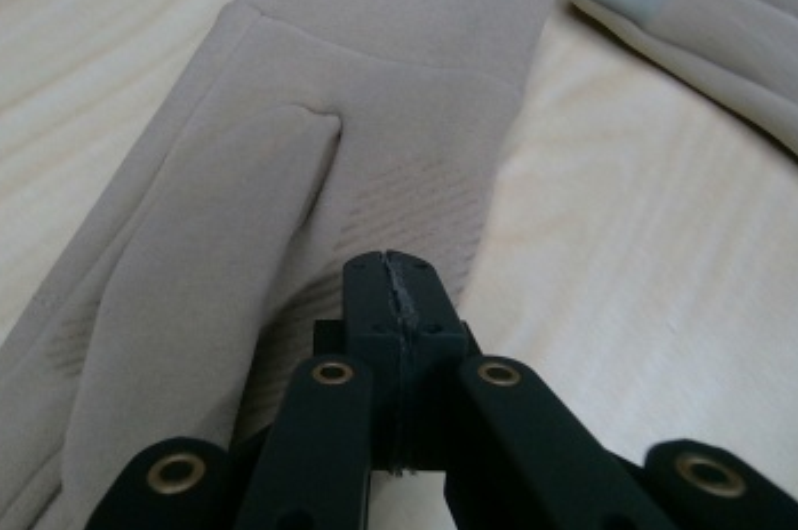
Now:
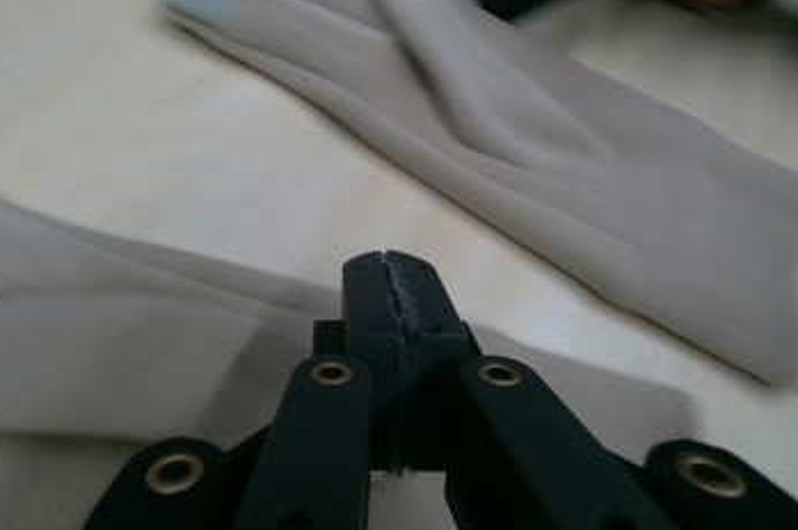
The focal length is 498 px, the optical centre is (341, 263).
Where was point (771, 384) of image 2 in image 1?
out of view
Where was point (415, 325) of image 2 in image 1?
on the gripper
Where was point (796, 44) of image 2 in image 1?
out of view
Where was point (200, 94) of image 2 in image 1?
[608, 94]
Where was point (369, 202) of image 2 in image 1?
out of view
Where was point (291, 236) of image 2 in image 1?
[736, 270]
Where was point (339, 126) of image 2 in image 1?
[766, 146]
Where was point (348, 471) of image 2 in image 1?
on the gripper
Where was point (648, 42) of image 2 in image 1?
out of view
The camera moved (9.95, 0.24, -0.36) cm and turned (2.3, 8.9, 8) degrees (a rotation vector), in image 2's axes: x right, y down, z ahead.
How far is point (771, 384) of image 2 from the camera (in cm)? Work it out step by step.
Same point in image 1: out of view, so can't triangulate
Estimated depth ≈ 15.2 cm
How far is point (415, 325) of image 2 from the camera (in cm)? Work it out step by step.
Same point in image 1: it moves with the camera, so can't triangulate
Estimated depth ≈ 8.2 cm
